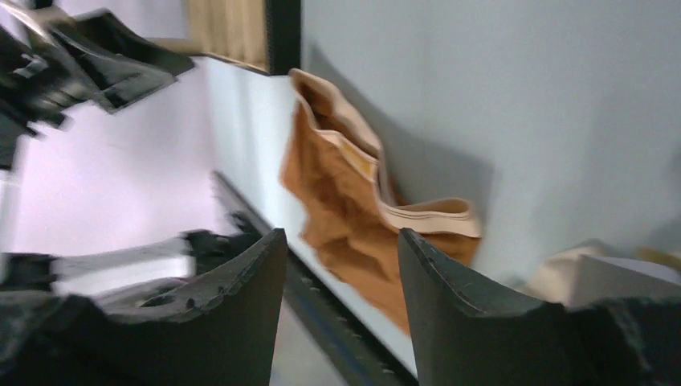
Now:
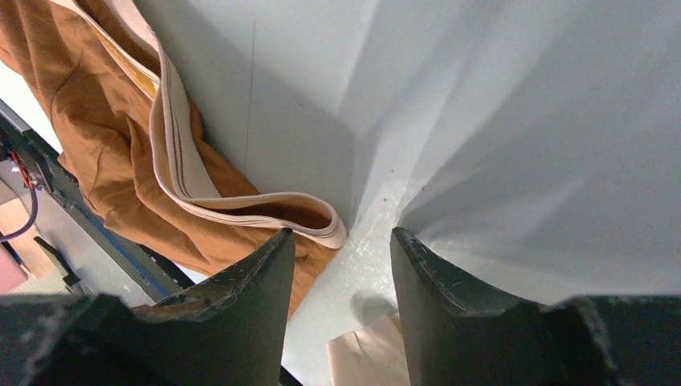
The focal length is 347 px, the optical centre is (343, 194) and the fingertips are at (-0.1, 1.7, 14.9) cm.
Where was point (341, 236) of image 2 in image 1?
[478, 226]
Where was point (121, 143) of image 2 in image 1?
[341, 212]
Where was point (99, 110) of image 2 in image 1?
[333, 196]
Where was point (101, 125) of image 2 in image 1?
[333, 203]
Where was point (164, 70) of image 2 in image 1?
[381, 153]
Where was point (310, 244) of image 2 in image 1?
[460, 238]
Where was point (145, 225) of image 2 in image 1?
[352, 262]
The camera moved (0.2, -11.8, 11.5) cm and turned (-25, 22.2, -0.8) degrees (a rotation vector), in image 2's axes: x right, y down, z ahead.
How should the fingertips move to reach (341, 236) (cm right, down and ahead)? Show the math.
Match in image 1: (478, 226)
Lens distortion: small
Without the rotation = (478, 226) rotated by (25, -22.2, 0.8) degrees = (339, 72)
Disparity in y = 72 − 236 = -164 px
Pixels from centre = 72 − 194 = -122 px
Depth = (focal length × move down − pixels from centre × move ahead) / disparity = (347 × (-11.8) − (-122) × 11.5) / (-164) = (-4094.6 − (-1403)) / (-164) = -2691.6 / (-164) = 16.4 cm
Right of the camera = (x − centre x) × depth / focal length = (341 − 343) × 16.4 / 347 = -0.1 cm
Down from the camera = (y − centre y) × depth / focal length = (236 − 194) × 16.4 / 347 = 2.0 cm
From the fingertips = (right, down, depth) − fingertips = (-0.1, 2.0, 16.4) − (-0.1, 1.7, 14.9) = (0.0, 0.3, 1.5) cm
Between the fingers? maybe
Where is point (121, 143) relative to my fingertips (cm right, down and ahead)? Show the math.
Match in image 1: (341, 212)
Lens distortion: small
Without the rotation = (341, 212) rotated by (25, -22.2, 0.8) degrees = (191, 45)
Disparity in y = 45 − 143 = -98 px
Pixels from centre = 45 − 194 = -149 px
Depth = (focal length × move down − pixels from centre × move ahead) / disparity = (347 × (-11.8) − (-149) × 11.5) / (-98) = (-4094.6 − (-1713.5)) / (-98) = -2381.1 / (-98) = 24.3 cm
Right of the camera ≈ -15.7 cm
Down from the camera ≈ -3.6 cm
From the fingertips = (right, down, depth) − fingertips = (-15.7, -3.6, 24.3) − (-0.1, 1.7, 14.9) = (-15.6, -5.3, 9.4) cm
Between the fingers? no
